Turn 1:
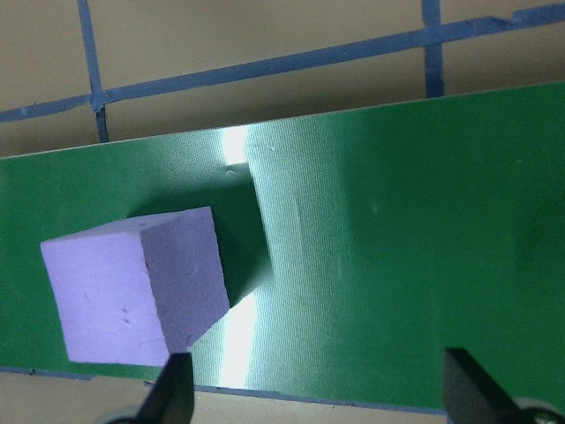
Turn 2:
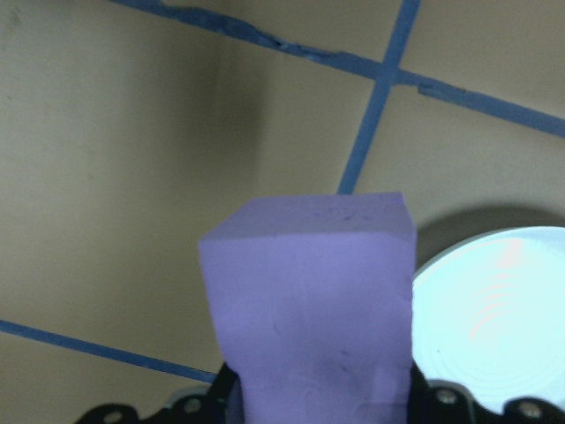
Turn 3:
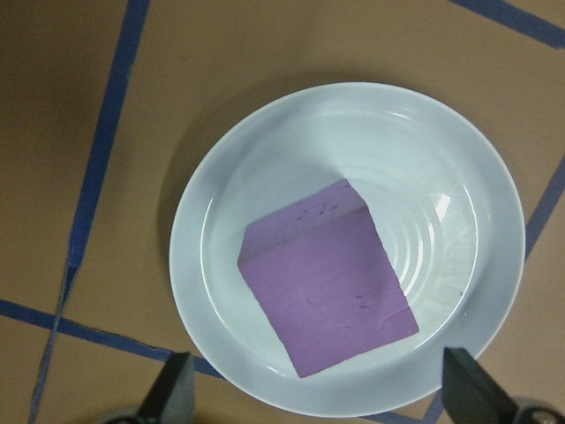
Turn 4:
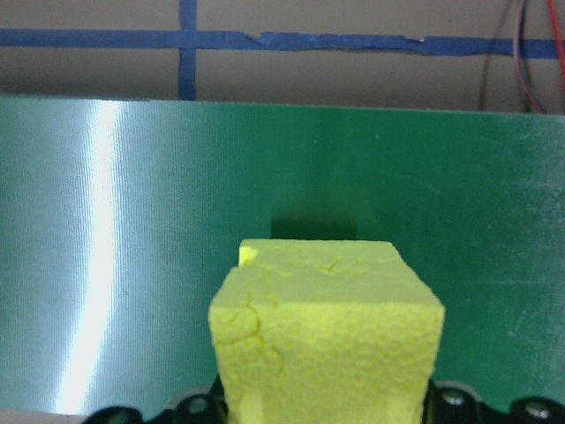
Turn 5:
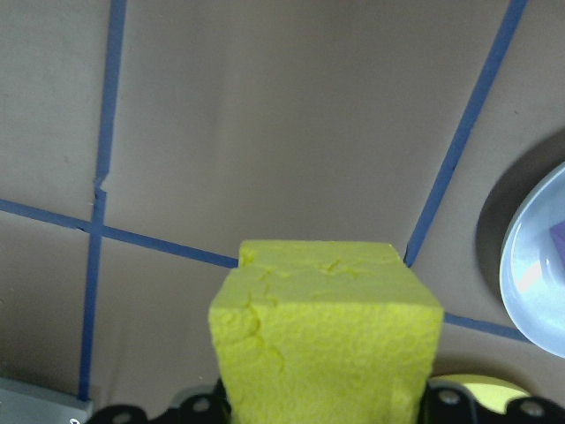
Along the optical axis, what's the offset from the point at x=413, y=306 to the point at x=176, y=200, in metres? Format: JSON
{"estimate_m": 0.205}
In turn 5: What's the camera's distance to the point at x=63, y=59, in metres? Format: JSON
{"estimate_m": 0.278}
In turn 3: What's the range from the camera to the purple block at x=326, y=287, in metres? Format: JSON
{"estimate_m": 0.179}
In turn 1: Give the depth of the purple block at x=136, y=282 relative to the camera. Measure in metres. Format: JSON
{"estimate_m": 0.178}
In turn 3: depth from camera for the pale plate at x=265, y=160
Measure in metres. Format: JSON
{"estimate_m": 0.220}
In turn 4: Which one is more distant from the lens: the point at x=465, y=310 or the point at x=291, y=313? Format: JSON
{"estimate": "point at x=465, y=310"}
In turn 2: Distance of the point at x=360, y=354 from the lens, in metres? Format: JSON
{"estimate_m": 0.116}
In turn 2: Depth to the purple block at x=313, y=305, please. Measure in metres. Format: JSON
{"estimate_m": 0.114}
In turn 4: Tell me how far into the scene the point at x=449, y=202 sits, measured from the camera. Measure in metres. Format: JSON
{"estimate_m": 0.174}
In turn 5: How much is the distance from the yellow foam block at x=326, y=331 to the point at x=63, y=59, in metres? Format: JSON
{"estimate_m": 0.272}
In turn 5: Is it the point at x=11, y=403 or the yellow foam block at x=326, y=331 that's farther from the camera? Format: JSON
{"estimate": "point at x=11, y=403"}
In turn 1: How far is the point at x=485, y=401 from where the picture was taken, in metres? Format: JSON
{"estimate_m": 0.114}
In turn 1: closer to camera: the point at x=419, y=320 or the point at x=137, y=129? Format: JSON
{"estimate": "point at x=419, y=320"}
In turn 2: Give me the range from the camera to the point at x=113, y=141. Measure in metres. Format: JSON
{"estimate_m": 0.250}
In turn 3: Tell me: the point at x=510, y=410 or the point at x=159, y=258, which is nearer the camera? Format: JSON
{"estimate": "point at x=510, y=410"}
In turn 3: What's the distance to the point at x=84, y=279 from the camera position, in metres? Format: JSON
{"estimate_m": 0.239}
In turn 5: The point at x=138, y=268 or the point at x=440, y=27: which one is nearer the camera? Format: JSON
{"estimate": "point at x=440, y=27"}
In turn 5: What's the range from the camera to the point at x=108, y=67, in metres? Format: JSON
{"estimate_m": 0.277}
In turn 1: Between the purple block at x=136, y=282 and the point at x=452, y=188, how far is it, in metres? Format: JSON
{"estimate_m": 0.147}
